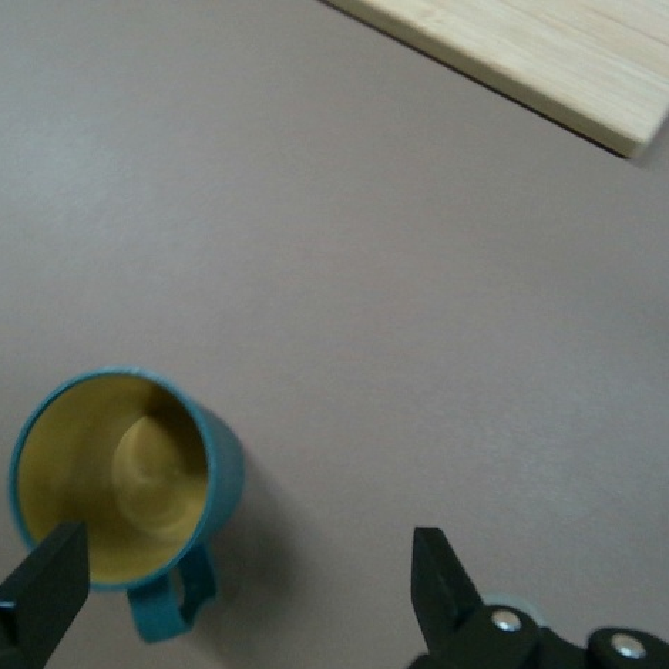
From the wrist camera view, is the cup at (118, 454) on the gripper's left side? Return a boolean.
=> True
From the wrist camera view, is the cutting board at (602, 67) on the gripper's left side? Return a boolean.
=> False
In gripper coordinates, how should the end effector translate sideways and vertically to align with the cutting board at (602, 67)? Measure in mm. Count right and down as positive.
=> 195, -211
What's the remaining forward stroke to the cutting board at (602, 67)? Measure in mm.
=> 174
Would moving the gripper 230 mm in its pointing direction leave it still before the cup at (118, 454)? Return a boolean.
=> False
